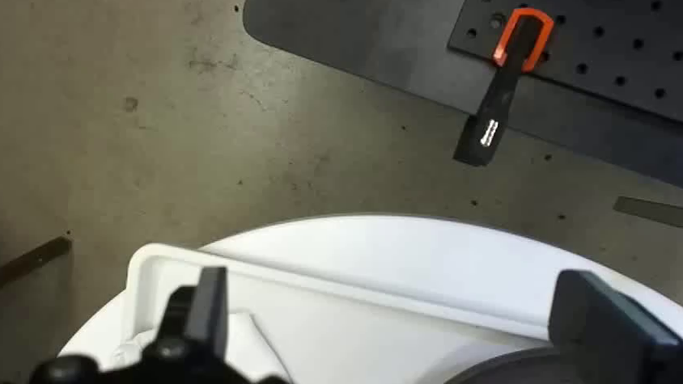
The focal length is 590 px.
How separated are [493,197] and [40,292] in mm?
1188

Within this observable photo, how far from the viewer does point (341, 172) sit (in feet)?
4.436

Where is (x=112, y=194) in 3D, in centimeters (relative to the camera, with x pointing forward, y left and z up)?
(146.7, 58.7, -0.5)

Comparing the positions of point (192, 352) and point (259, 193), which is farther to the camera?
point (259, 193)

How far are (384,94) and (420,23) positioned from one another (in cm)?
84.8

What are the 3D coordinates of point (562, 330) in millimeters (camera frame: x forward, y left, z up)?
(162, -58, -37)

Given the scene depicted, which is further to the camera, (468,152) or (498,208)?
(498,208)

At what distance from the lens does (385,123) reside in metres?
1.322

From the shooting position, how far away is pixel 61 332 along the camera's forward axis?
1.529 m

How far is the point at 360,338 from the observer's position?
572 mm

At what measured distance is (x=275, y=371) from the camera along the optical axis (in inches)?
22.42

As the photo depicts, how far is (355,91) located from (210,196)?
42.5 centimetres

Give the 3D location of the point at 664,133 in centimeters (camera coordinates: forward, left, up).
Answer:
(44.5, -22.3, 4.0)

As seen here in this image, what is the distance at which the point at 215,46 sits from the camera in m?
1.382

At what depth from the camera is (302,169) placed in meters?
1.369

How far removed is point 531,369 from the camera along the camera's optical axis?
0.525 m

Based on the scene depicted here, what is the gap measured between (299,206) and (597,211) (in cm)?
62.1

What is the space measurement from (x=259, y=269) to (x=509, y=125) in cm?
25.5

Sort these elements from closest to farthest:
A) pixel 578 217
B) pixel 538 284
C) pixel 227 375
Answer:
pixel 227 375 → pixel 538 284 → pixel 578 217

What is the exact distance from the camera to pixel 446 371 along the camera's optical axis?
0.561m

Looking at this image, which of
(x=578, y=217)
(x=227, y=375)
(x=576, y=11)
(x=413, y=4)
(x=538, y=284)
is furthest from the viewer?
(x=578, y=217)

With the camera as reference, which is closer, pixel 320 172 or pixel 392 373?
pixel 392 373

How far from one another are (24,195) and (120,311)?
3.529ft
